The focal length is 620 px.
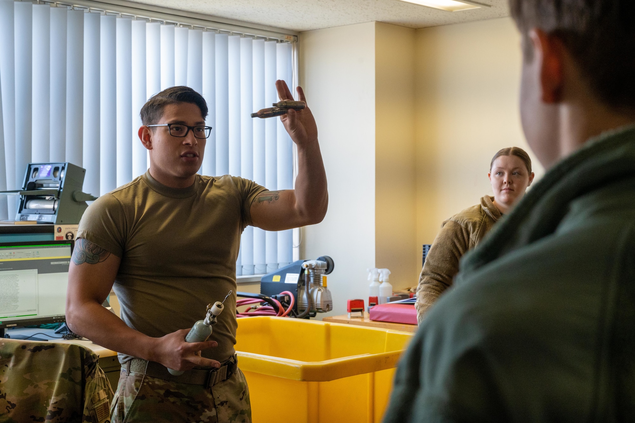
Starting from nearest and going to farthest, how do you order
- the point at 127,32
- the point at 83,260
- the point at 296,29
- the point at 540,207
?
the point at 540,207, the point at 83,260, the point at 127,32, the point at 296,29

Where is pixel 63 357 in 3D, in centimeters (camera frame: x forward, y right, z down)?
(136, -56, 32)

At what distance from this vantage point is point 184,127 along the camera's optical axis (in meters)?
1.72

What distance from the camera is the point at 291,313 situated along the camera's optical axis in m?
3.40

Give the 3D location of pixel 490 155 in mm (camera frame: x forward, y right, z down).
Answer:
(4023, 1129, -362)

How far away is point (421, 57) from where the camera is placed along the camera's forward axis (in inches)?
171

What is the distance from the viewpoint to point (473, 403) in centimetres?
36

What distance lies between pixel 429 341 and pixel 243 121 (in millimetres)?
3912

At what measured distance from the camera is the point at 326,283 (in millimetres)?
3480

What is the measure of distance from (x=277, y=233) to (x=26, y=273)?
204 centimetres

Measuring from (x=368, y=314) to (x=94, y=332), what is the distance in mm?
2105

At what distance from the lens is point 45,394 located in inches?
53.1

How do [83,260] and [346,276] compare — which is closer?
[83,260]

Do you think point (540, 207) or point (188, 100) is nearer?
point (540, 207)

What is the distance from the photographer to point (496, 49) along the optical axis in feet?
13.1

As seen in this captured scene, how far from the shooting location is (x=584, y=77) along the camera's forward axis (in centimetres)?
44

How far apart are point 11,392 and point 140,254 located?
0.43 meters

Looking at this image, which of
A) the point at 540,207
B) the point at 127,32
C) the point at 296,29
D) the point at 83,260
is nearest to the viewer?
the point at 540,207

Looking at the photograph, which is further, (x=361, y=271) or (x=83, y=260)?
(x=361, y=271)

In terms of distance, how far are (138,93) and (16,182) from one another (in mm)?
874

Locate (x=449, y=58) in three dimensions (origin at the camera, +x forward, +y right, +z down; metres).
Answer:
(4.20, 0.90, -1.04)

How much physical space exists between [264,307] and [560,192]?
3.07m

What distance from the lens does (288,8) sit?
3797mm
